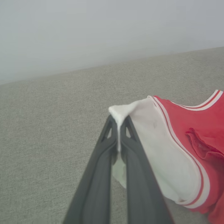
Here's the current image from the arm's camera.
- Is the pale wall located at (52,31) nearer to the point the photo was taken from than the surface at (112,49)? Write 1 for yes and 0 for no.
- 1
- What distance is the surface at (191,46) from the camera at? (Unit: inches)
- About 25.4 inches.
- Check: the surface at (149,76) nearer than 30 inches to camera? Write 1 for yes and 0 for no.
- 1
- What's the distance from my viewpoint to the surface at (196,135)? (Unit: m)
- I'd estimate 0.224 metres.
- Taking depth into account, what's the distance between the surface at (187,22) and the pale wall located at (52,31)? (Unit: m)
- About 0.505 metres, straight-line.
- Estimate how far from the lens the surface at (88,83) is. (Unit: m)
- 0.380 metres, roughly.
